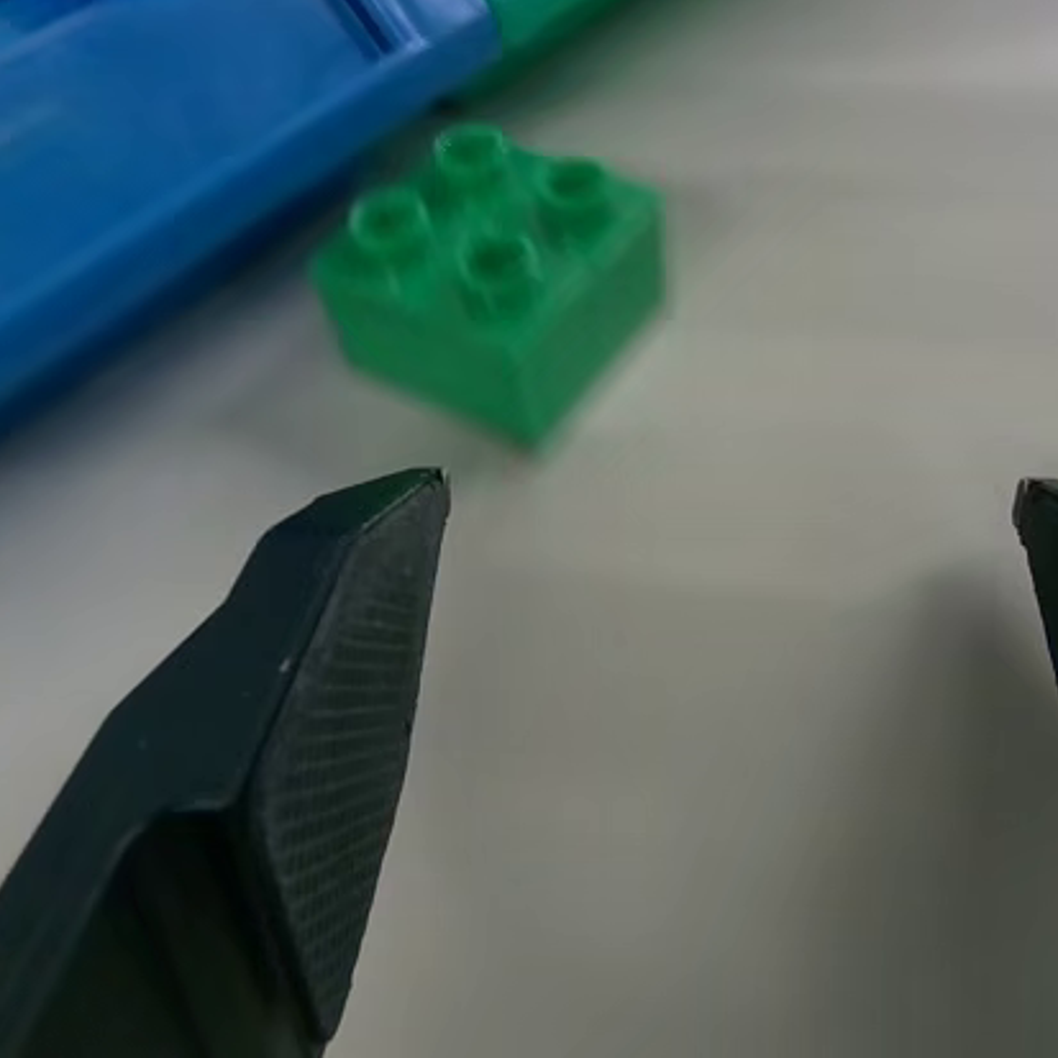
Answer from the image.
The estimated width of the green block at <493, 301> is 4.0 cm.
